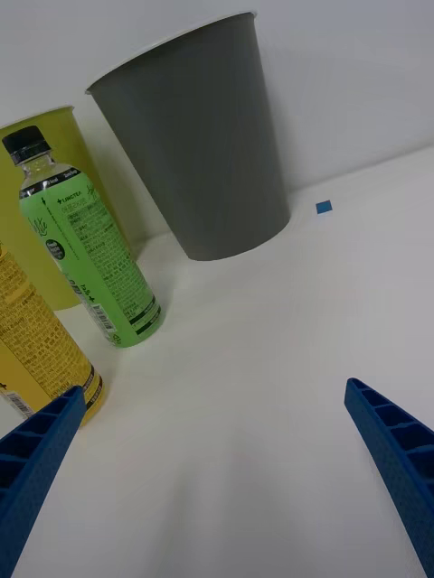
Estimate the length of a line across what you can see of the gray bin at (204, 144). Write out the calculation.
Real size ≈ 22.8 cm
Edge pixels: (165, 41), (265, 240)
Apparent size = √((265 - 165)² + (240 - 41)²) = 223 px
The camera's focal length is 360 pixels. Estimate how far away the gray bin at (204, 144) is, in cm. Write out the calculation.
Depth = focal length × real size / apparent size = 360 × 22.8 / 223 = 36.8 cm
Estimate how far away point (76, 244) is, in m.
0.295
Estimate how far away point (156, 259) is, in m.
0.533
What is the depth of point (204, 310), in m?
0.357
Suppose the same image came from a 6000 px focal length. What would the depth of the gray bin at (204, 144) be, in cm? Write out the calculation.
Depth = focal length × real size / apparent size = 6000 × 22.8 / 223 = 613.5 cm
